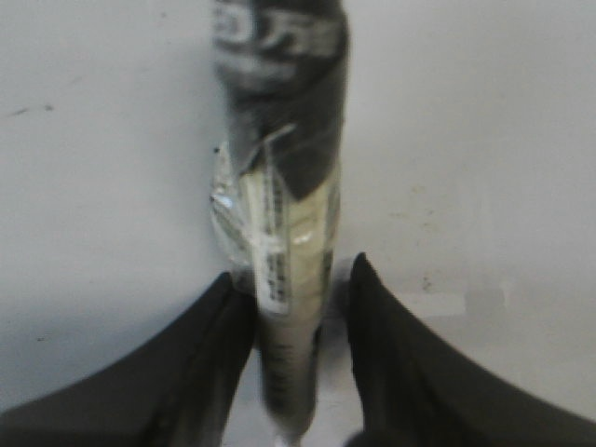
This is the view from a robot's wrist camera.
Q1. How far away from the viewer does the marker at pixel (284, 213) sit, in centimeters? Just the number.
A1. 9.2

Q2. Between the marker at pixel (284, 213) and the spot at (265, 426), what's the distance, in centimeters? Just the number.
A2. 7.6

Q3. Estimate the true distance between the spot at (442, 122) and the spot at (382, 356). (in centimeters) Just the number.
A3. 5.2

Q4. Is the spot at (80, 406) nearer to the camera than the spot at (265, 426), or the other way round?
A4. spot at (80, 406)

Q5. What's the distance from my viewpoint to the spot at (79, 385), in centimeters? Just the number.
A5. 7.0

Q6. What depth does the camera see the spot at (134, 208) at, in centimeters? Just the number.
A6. 10.6

